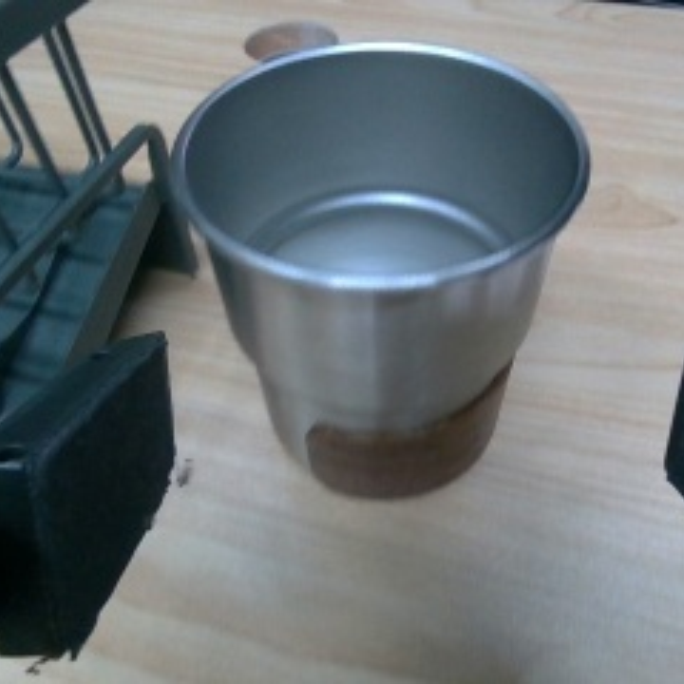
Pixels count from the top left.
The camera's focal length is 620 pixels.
- Does a 10 centimeters opening suffice to grasp the cup across its width? Write 1 for yes and 0 for no.
- 1
